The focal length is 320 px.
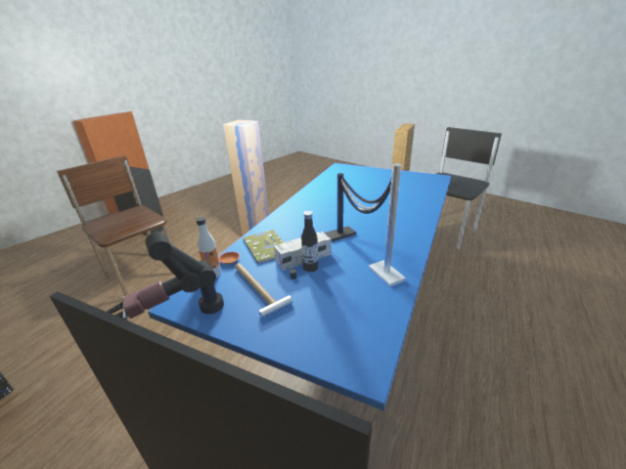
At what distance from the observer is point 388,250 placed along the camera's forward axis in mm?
1111

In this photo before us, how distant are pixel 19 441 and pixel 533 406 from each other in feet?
7.638

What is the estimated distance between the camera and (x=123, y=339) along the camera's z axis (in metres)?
0.714

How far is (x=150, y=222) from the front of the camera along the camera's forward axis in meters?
2.249

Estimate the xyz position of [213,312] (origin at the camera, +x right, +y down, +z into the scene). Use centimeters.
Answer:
(-31.4, 24.6, 102.6)

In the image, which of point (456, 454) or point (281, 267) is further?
point (456, 454)

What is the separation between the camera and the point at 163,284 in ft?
3.033

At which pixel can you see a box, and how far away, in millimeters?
(293, 251), 1205 millimeters

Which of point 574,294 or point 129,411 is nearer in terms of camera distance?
point 129,411

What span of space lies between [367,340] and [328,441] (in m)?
0.402

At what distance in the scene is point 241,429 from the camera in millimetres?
671

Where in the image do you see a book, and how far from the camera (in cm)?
(262,245), 135.4 cm

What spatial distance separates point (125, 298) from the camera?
2.989 ft

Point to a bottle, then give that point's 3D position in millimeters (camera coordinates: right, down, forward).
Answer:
(207, 246), at (-366, 42, 1129)

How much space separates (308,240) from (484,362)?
126.7cm

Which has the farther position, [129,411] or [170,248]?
[129,411]

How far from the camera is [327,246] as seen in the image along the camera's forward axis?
50.21 inches

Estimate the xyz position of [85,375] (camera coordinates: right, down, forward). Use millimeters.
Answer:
(-1211, 752, 1729)

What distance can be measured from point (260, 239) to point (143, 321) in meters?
1.203

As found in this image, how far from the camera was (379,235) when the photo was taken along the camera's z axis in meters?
1.415
